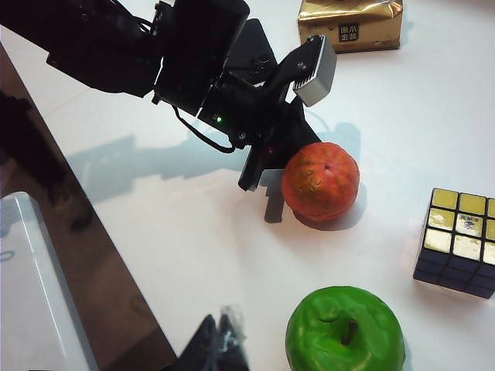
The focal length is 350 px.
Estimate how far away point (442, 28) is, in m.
0.485
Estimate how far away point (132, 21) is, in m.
0.299
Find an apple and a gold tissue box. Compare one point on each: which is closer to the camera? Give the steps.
Apple: at (343, 328), depth ≈ 23.1 cm
Gold tissue box: at (354, 25), depth ≈ 46.8 cm
Compare the depths: 23.1 < 46.8
Closer to the camera: apple
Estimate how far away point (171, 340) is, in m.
0.320
